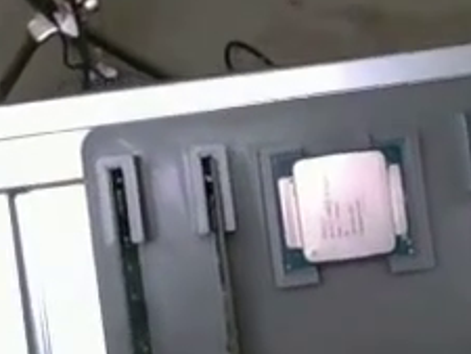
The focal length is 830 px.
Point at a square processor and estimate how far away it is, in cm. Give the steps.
Pixel: (340, 200)
Edge pixels: (280, 215), (405, 198)
Size in the image = √((405 − 280)² + (215 − 198)²) = 126 px
Real size ≈ 5.1 cm
Depth = focal length × real size ÷ size in the image = 830 × 5.1 ÷ 126 = 33.6 cm
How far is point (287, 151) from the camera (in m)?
0.334
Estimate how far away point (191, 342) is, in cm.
34.5
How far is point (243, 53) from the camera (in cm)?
120.7
